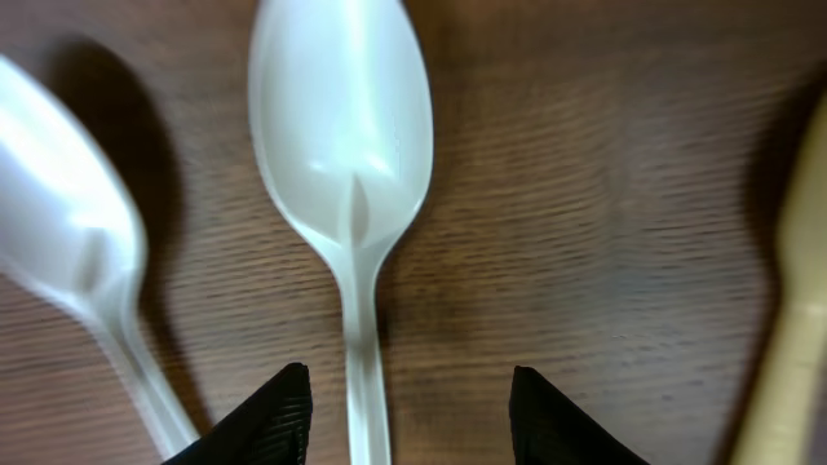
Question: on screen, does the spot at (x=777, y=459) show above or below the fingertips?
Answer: Below.

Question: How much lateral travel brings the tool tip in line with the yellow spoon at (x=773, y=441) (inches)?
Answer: 4.0 in to the right.

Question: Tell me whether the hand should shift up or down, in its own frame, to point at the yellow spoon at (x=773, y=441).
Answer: Down.

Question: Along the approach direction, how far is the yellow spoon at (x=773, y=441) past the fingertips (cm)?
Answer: 1.0 cm.

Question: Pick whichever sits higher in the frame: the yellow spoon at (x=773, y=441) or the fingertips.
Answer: The fingertips.

